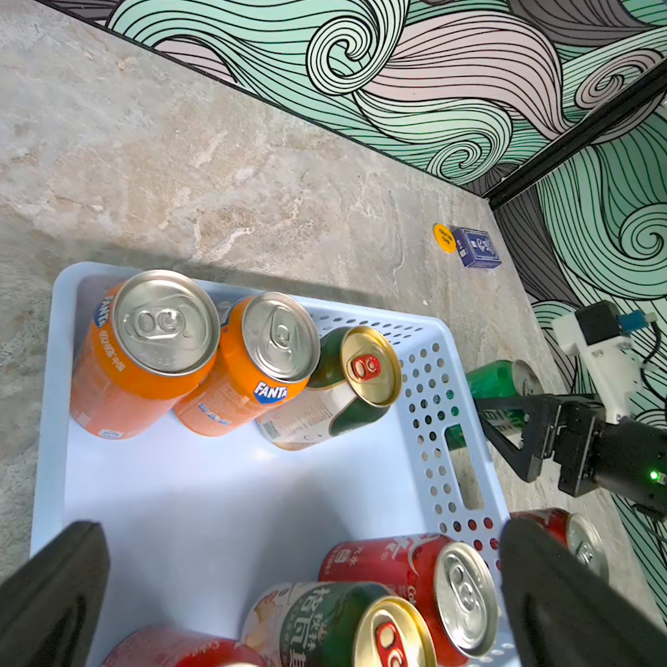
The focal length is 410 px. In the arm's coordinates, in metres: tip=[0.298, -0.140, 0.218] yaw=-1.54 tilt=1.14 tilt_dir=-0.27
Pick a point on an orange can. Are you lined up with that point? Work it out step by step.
Orange can: at (152, 339)
Spot straight below the gripper: (109, 573)
Offset right in the picture ~ -0.024 m, after correcting for the viewing angle (in raw pixels, the point is right of the landing spot)
Offset up in the picture ~ 0.087 m
Picture right, in the arm's axes = (cos(yaw), sin(yaw)) = (cos(-1.54), sin(-1.54)) = (0.031, -1.000)
Picture up, in the arm's axes = (-sin(yaw), cos(yaw)) = (1.000, 0.031)
Move = offset right * picture right + offset up * picture up = -0.024 * (0.031, -1.000) + 0.087 * (1.000, 0.031) = (0.086, 0.027) m
New position = tip + move = (0.298, -0.140) + (0.086, 0.027) = (0.384, -0.113) m
Distance to move = sqrt(0.086**2 + 0.027**2) = 0.090 m
Lined up (within 0.02 m)? 0.090 >= 0.02, so no
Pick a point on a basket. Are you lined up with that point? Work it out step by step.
Basket: at (225, 515)
Spot straight below the gripper: (109, 573)
Offset right in the picture ~ 0.070 m
Offset up in the picture ~ 0.034 m
Picture right, in the arm's axes = (cos(yaw), sin(yaw)) = (cos(-1.54), sin(-1.54)) = (0.031, -1.000)
Picture up, in the arm's axes = (-sin(yaw), cos(yaw)) = (1.000, 0.031)
Move = offset right * picture right + offset up * picture up = 0.070 * (0.031, -1.000) + 0.034 * (1.000, 0.031) = (0.036, -0.069) m
New position = tip + move = (0.298, -0.140) + (0.036, -0.069) = (0.334, -0.209) m
Distance to move = sqrt(0.036**2 + (-0.069)**2) = 0.078 m
Lined up (within 0.02 m)? 0.078 >= 0.02, so no
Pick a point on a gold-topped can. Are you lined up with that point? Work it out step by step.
Gold-topped can: at (355, 380)
Spot straight below the gripper: (109, 573)
Offset right in the picture ~ 0.105 m
Offset up in the picture ~ 0.098 m
Picture right, in the arm's axes = (cos(yaw), sin(yaw)) = (cos(-1.54), sin(-1.54)) = (0.031, -1.000)
Picture up, in the arm's axes = (-sin(yaw), cos(yaw)) = (1.000, 0.031)
Move = offset right * picture right + offset up * picture up = 0.105 * (0.031, -1.000) + 0.098 * (1.000, 0.031) = (0.101, -0.102) m
New position = tip + move = (0.298, -0.140) + (0.101, -0.102) = (0.399, -0.242) m
Distance to move = sqrt(0.101**2 + (-0.102)**2) = 0.144 m
Lined up (within 0.02 m)? 0.144 >= 0.02, so no
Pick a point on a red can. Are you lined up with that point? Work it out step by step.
Red can: at (433, 568)
Spot straight below the gripper: (109, 573)
Offset right in the picture ~ 0.156 m
Offset up in the picture ~ 0.001 m
Picture right, in the arm's axes = (cos(yaw), sin(yaw)) = (cos(-1.54), sin(-1.54)) = (0.031, -1.000)
Picture up, in the arm's axes = (-sin(yaw), cos(yaw)) = (1.000, 0.031)
Move = offset right * picture right + offset up * picture up = 0.156 * (0.031, -1.000) + 0.001 * (1.000, 0.031) = (0.006, -0.156) m
New position = tip + move = (0.298, -0.140) + (0.006, -0.156) = (0.304, -0.296) m
Distance to move = sqrt(0.006**2 + (-0.156)**2) = 0.156 m
Lined up (within 0.02 m)? 0.156 >= 0.02, so no
